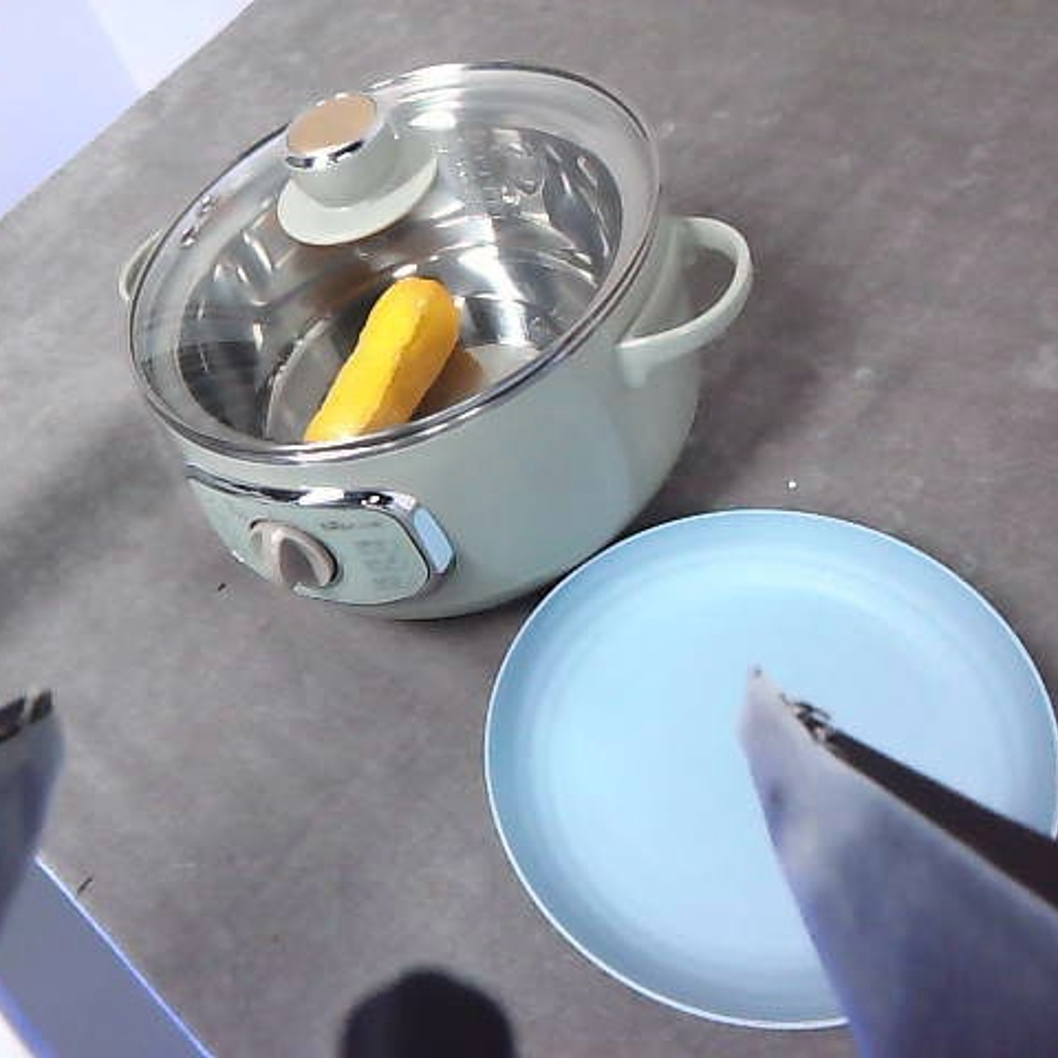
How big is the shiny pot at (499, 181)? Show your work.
Real size ≈ 23.5 cm
Edges: (216, 530), (654, 150)
Apparent size = √((654 − 216)² + (530 − 150)²) = 580 px
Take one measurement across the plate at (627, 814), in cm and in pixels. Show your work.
Real size ≈ 20.1 cm
Edges: (558, 929), (955, 577)
Apparent size = √((955 − 558)² + (929 − 577)²) = 531 px
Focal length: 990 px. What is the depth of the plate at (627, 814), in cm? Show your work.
Distance from the camera = focal length × real size ÷ apparent size = 990 × 20.1 ÷ 531 = 37.5 cm
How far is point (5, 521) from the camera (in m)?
0.612
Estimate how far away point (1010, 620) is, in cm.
38.8
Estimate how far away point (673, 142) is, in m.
0.625
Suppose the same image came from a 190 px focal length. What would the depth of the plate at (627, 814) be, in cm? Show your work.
Distance from the camera = focal length × real size ÷ apparent size = 190 × 20.1 ÷ 531 = 7.2 cm
